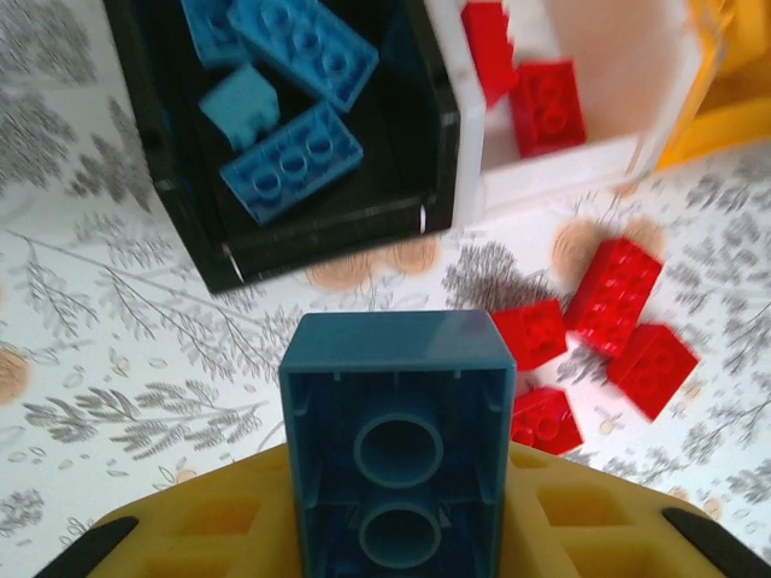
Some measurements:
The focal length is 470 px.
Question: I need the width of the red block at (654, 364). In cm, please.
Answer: A grasp on the red block at (654, 364) requires a jaw opening of about 4 cm.

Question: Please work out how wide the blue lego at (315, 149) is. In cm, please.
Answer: Measured across, the blue lego at (315, 149) comes to 3 cm.

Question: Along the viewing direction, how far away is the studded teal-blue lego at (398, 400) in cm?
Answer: The studded teal-blue lego at (398, 400) appears at a camera distance of 7 cm.

